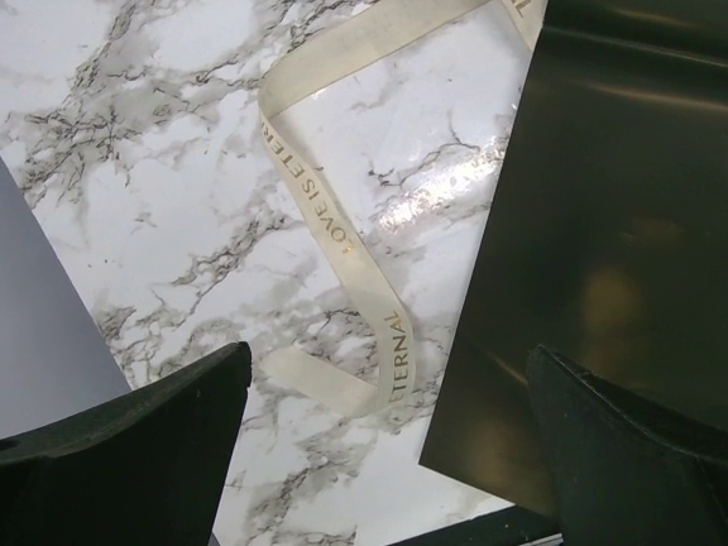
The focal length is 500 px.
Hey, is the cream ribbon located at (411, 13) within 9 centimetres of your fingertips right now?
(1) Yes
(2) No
(2)
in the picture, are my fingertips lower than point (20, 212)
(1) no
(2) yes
(2)
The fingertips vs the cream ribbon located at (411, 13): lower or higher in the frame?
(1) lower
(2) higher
(1)
